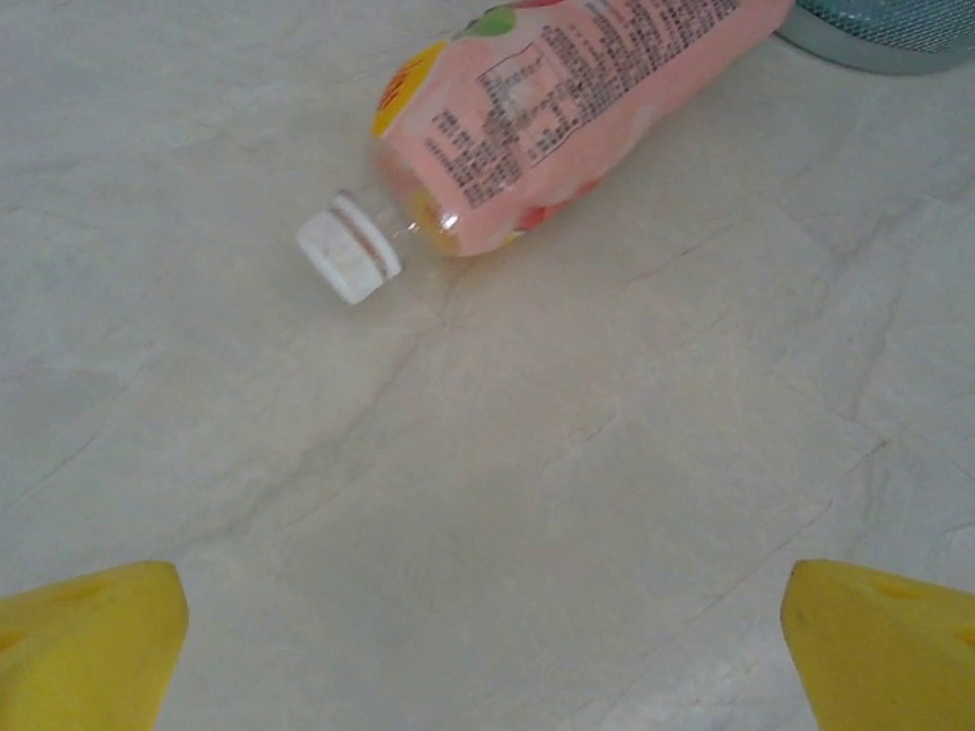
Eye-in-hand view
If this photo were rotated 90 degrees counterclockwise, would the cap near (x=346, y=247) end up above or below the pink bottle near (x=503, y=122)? below
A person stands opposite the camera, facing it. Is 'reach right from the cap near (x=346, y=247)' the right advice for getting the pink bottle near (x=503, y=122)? no
